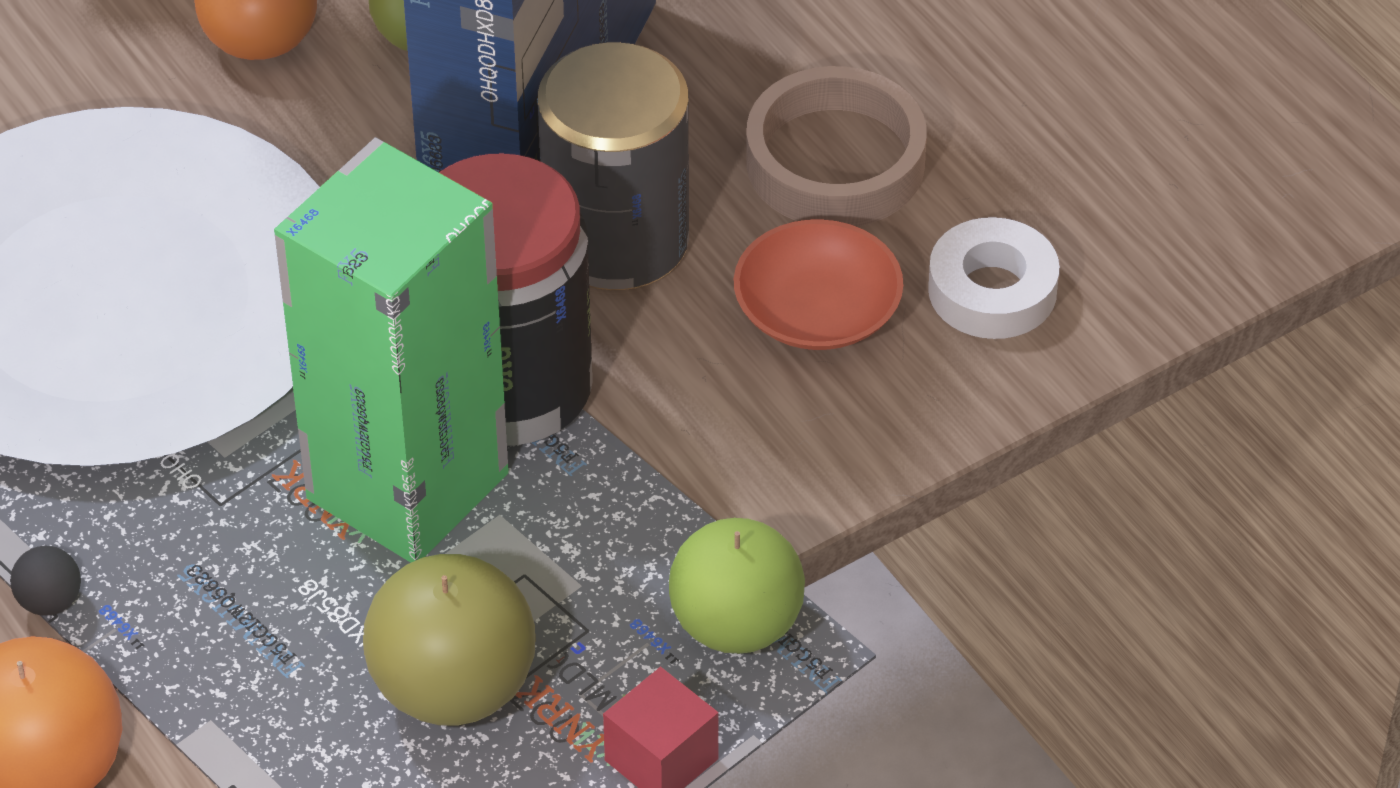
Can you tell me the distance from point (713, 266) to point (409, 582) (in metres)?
0.30

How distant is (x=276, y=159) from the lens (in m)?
2.08

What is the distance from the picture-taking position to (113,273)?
2046 mm

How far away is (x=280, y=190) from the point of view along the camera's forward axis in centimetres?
206.9

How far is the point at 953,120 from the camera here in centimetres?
212.3

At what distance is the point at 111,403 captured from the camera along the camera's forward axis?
1989 mm

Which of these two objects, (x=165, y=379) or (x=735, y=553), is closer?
(x=735, y=553)

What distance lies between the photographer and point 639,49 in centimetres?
200.2

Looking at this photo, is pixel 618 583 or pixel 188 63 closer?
pixel 618 583

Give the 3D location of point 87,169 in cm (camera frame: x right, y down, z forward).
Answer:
(-31.5, -11.6, 208.5)

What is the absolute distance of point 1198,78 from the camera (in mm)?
2143

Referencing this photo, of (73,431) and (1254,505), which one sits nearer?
(73,431)

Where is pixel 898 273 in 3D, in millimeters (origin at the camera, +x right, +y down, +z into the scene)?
(99, -60, 2026)

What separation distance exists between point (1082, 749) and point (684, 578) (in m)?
1.02

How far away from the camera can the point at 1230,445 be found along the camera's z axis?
2451 mm

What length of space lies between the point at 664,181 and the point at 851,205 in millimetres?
116

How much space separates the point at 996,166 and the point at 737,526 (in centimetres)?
32.1
